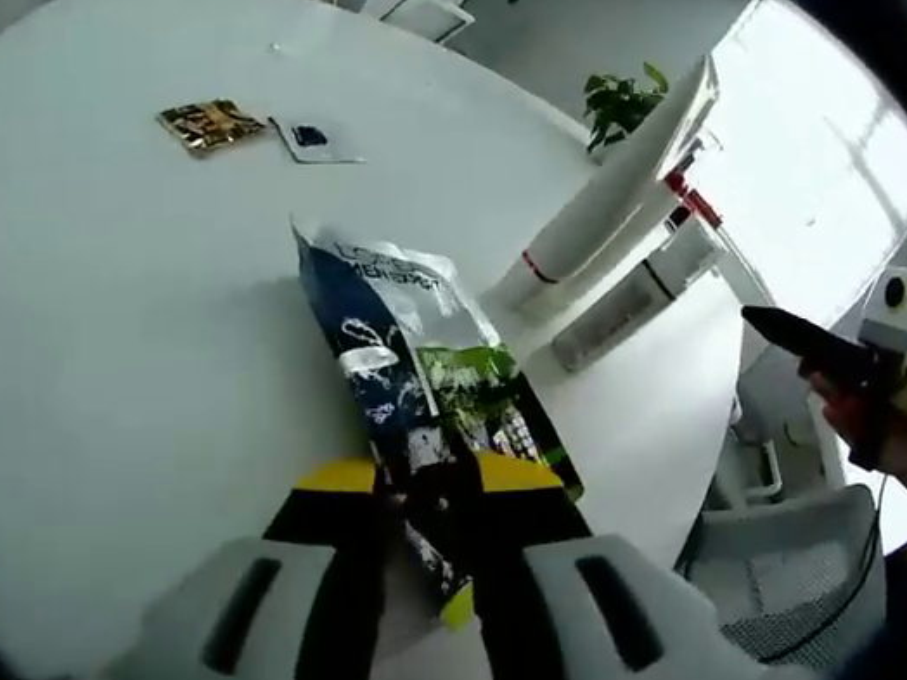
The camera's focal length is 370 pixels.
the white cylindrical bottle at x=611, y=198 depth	16.6 centimeters
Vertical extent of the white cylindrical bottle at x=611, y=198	17.3 centimeters
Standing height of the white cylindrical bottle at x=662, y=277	11.2 centimeters
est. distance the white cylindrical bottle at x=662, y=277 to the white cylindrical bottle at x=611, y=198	4.9 centimeters
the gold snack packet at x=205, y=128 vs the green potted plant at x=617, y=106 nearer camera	The gold snack packet
